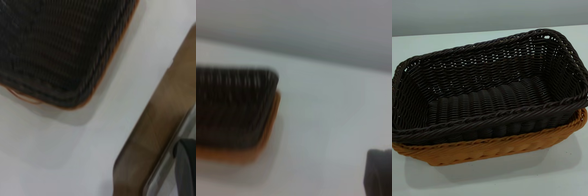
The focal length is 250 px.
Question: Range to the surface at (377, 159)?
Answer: approx. 0.113 metres

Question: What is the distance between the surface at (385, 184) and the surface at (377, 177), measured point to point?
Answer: approx. 0.011 metres

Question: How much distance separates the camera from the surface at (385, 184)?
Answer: approx. 0.096 metres

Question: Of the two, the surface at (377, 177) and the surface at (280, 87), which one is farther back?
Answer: the surface at (280, 87)

